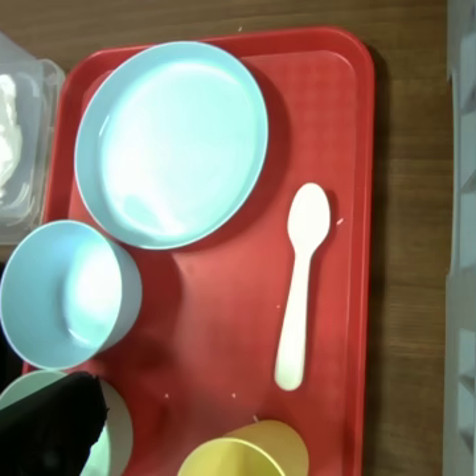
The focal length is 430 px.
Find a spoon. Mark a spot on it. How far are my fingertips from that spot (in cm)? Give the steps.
Where the fingertips would meet: at (300, 394), depth ~ 9.5 cm
Spoon: at (310, 217), depth ~ 33.7 cm
Ahead = object depth - fingertip depth = 33.7 - 9.5 = 24.2 cm
Right of the fingertips ~ 0.7 cm
Down from the fingertips ~ -5.0 cm
Distance = sqrt(ahead**2 + right**2 + down**2) = sqrt(24.2**2 + 0.7**2 + (-5.0)**2) = 24.7 cm
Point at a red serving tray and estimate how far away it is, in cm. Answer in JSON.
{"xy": [189, 365], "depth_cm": 35.4}
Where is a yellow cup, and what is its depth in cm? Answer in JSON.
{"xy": [262, 450], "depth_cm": 25.4}
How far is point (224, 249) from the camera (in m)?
0.361
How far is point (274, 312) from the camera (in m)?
0.343
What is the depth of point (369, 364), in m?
0.323
